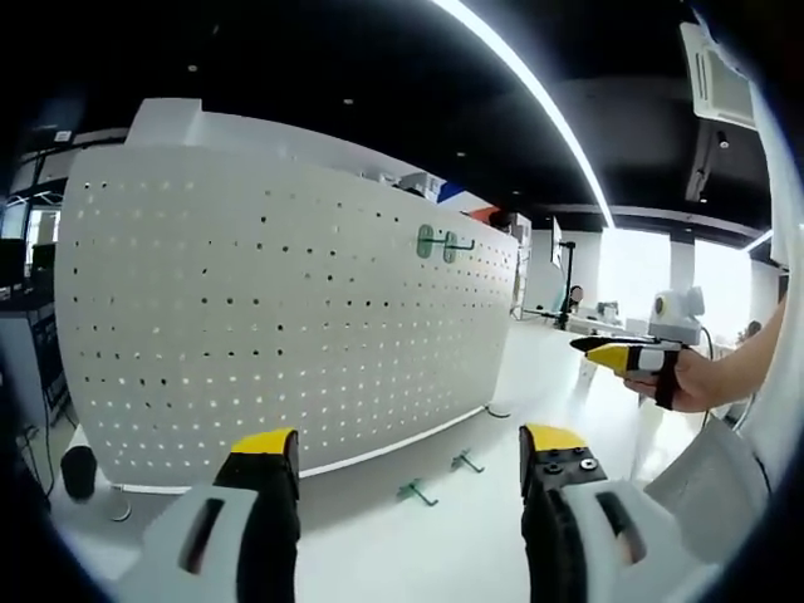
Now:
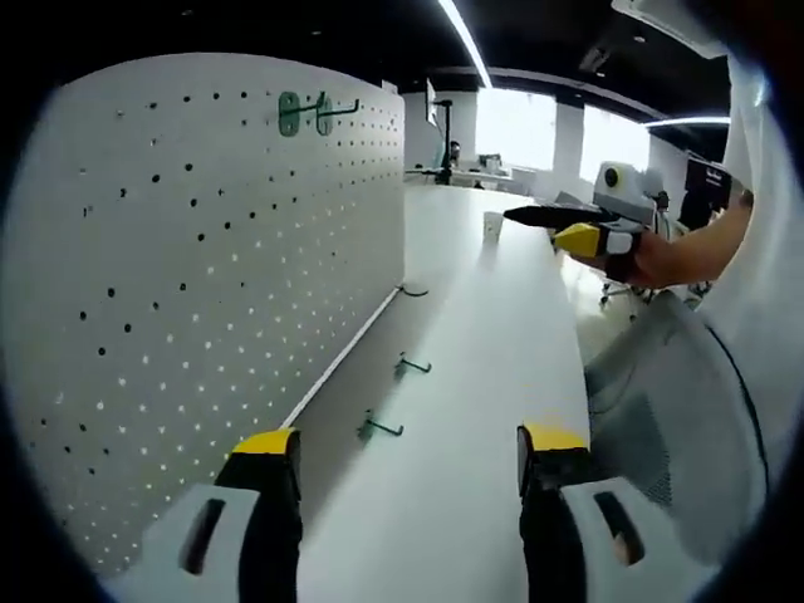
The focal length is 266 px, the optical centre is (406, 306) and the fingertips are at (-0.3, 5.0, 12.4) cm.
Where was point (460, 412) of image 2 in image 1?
[492, 509]
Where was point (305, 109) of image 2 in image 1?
[437, 241]
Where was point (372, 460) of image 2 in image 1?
[401, 514]
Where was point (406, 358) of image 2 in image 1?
[466, 456]
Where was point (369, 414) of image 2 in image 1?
[415, 481]
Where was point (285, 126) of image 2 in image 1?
[421, 249]
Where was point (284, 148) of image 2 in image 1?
[417, 265]
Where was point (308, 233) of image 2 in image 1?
[418, 331]
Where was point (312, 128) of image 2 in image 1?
[439, 256]
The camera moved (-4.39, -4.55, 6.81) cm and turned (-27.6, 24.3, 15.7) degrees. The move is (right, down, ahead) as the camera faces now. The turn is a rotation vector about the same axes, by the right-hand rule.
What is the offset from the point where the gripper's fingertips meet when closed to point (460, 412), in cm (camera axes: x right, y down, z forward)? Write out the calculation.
In image 1: (492, 509)
Lens distortion: too large to triangulate
Estimated depth ≈ 29.5 cm
Right of the camera ≈ 6.4 cm
Down from the camera ≈ 12.6 cm
From the fingertips = (right, down, depth) - fingertips = (6.4, 12.6, 29.5) - (-0.3, 5.0, 12.4) = (6.7, 7.6, 17.1) cm
Would the fingertips close on that exact spot? no
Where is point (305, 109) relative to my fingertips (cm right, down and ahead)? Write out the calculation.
In image 1: (437, 241)
Lens distortion: too large to triangulate
Estimated depth ≈ 17.2 cm
Right of the camera ≈ -8.7 cm
Down from the camera ≈ -17.1 cm
From the fingertips = (right, down, depth) - fingertips = (-8.7, -17.1, 17.2) - (-0.3, 5.0, 12.4) = (-8.4, -22.1, 4.8) cm
Would the fingertips close on that exact spot? no
